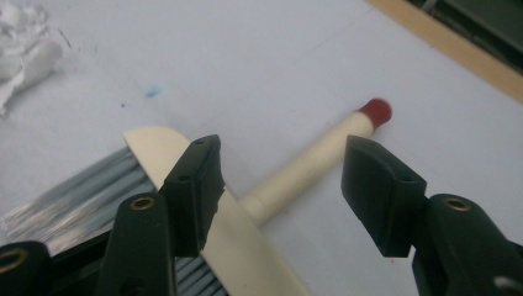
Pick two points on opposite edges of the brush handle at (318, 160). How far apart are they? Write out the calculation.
Physical span ~ 2.0 cm
Edges: (308, 148), (326, 170)
Span in pixels = sqrt((326 - 308)**2 + (170 - 148)**2) = 28 px
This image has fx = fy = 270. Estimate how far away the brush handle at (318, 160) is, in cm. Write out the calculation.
Depth = focal length * physical span / span in pixels = 270 * 2.0 / 28 = 19.3 cm
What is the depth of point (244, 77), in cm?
22.4
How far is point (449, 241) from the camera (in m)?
0.056
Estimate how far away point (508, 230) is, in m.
0.197
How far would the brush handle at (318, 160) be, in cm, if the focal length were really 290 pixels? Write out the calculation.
Depth = focal length * physical span / span in pixels = 290 * 2.0 / 28 = 20.7 cm
